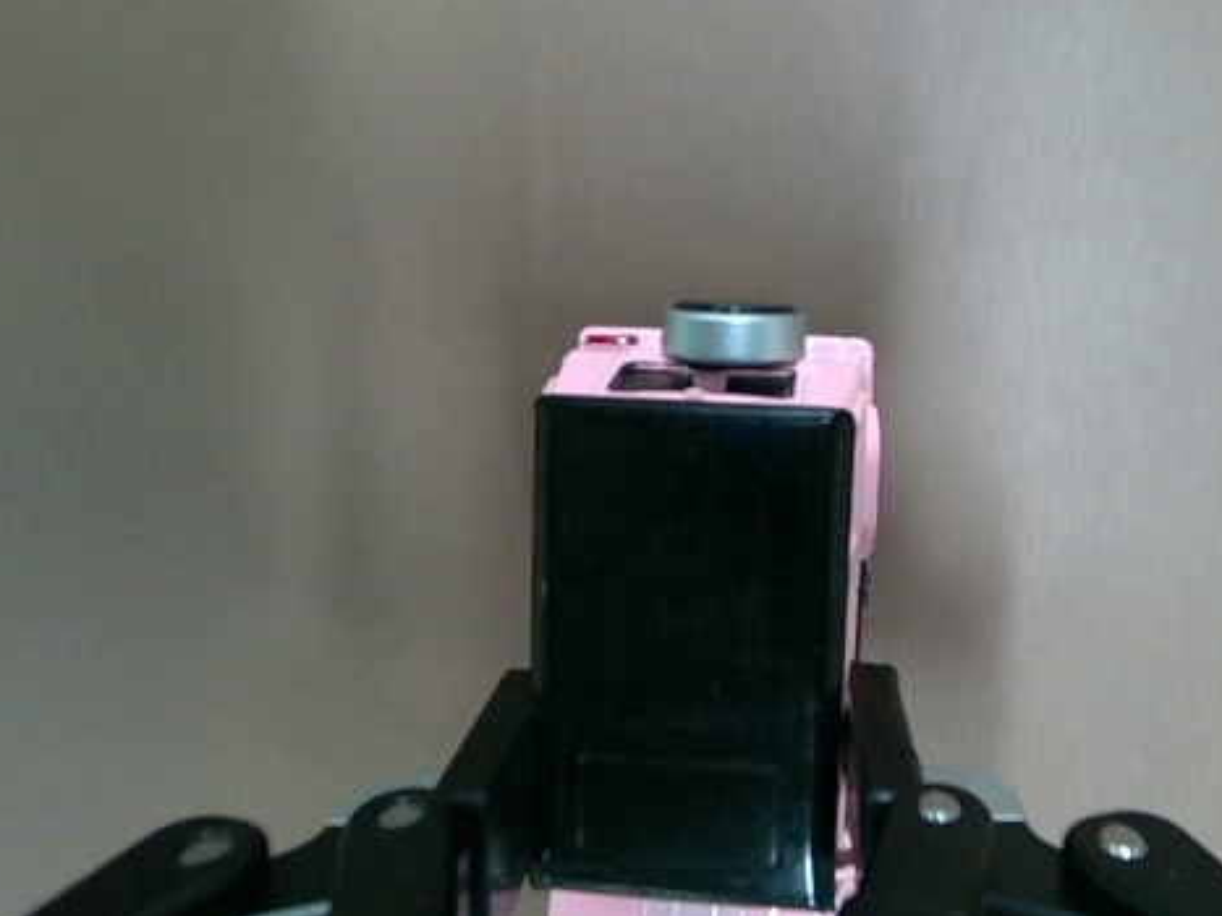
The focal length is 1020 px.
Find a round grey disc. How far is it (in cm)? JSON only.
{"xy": [713, 336], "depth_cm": 13.8}
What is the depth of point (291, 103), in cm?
18.1
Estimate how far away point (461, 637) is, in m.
0.187
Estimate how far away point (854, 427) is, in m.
0.128
